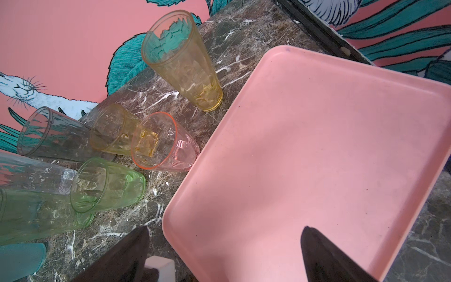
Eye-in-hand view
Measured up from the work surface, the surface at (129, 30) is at seventy-four millimetres.
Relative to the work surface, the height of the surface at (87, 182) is seventy-four millimetres.
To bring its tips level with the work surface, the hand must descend one hundred sixty-four millimetres.
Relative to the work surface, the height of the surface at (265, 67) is zero millimetres.
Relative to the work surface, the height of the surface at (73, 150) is ninety-one millimetres.
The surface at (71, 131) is one hundred seven millimetres above the work surface.
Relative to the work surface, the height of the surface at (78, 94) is forty-one millimetres.
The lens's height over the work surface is two hundred sixty-two millimetres.
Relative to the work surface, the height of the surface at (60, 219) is sixty-three millimetres.
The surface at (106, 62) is fifty-five millimetres above the work surface.
